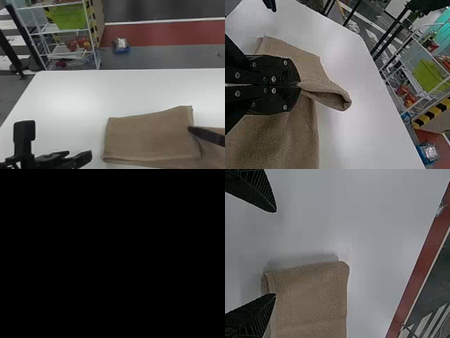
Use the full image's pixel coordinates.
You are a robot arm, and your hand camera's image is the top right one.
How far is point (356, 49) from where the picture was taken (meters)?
About 0.78 meters.
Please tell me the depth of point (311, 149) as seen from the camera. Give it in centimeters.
About 28 centimeters.
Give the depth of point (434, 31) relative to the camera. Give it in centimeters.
About 161 centimeters.
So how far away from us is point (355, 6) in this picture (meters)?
About 1.92 meters.
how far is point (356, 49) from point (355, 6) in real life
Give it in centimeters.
About 140 centimeters.
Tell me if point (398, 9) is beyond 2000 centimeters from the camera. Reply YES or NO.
NO.
